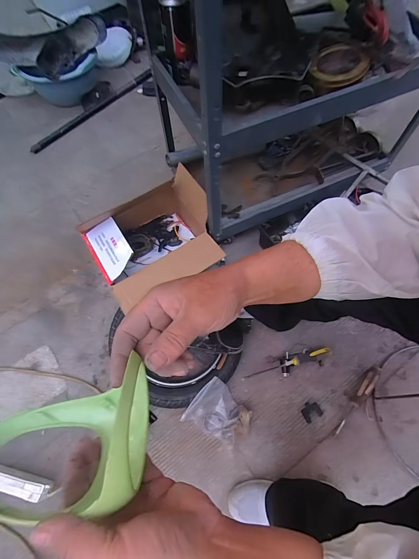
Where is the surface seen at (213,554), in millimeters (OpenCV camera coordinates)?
(3, 183, 184)

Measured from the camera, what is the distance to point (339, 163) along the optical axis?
93.2cm

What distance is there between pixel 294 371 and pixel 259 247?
16.52 inches

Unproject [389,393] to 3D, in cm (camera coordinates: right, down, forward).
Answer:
(47.6, 29.9, 72.8)

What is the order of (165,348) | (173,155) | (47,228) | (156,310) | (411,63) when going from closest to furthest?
(165,348), (156,310), (411,63), (173,155), (47,228)

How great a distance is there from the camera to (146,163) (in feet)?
3.67

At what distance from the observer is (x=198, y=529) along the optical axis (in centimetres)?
19.1

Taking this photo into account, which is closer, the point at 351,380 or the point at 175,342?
the point at 175,342

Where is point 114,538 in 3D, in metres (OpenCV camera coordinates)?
(-0.061, 0.166, 0.177)

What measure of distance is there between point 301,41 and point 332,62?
9.2 cm

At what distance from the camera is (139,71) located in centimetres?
134.2

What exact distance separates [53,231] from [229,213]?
63.9 centimetres

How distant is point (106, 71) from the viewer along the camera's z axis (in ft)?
4.33

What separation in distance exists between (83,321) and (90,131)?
87.4cm

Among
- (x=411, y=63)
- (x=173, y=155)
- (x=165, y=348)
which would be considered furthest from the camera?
(x=173, y=155)

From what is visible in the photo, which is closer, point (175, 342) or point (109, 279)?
point (175, 342)

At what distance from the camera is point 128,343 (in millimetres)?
240

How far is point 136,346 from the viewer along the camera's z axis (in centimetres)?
25.1

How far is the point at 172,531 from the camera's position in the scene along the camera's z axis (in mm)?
183

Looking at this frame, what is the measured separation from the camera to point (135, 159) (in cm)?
114.4

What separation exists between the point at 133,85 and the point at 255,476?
159.9 cm

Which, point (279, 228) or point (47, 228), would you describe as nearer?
point (279, 228)

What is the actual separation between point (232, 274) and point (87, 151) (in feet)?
3.78
